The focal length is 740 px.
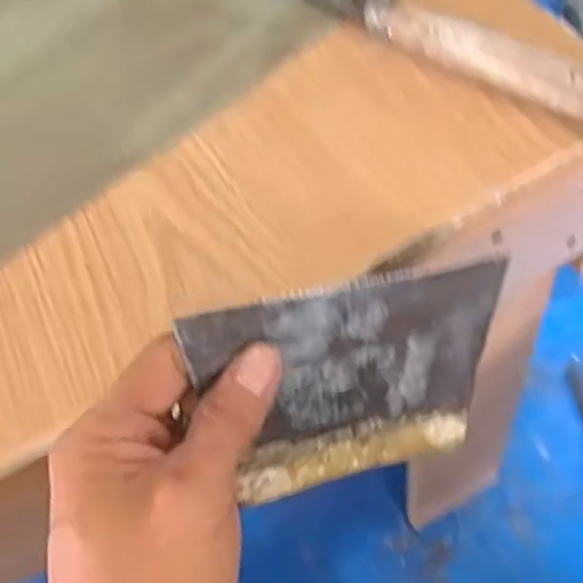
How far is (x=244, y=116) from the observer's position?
41.9 cm

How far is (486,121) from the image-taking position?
1.290 ft

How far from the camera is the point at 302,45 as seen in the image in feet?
1.47

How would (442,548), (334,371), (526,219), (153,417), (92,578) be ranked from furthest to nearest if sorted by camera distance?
1. (442,548)
2. (526,219)
3. (334,371)
4. (153,417)
5. (92,578)

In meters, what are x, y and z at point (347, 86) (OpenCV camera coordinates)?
(0.032, -0.118, 0.421)

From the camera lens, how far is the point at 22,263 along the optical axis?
0.38 metres

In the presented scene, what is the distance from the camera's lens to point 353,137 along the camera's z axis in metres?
0.40

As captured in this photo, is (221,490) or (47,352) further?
(47,352)

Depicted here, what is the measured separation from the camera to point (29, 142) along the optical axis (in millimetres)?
425

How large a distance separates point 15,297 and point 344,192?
168mm

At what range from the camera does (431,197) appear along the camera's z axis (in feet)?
1.22

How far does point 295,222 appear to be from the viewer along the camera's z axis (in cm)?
37.4

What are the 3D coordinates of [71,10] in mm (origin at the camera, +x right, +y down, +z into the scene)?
(-141, -180, 484)

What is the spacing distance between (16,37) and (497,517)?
2.362 ft

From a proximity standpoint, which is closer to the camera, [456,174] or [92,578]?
[92,578]

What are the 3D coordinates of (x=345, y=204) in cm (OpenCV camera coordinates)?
(2.7, -4.4, 37.7)

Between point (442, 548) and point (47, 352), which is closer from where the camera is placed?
point (47, 352)

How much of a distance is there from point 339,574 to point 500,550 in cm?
18.8

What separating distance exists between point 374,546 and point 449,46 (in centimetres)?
65.1

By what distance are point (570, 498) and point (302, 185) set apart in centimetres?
64.3

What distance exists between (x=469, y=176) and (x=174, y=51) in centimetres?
19.9

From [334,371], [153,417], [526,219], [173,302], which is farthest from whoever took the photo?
[526,219]

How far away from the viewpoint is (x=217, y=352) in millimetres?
298
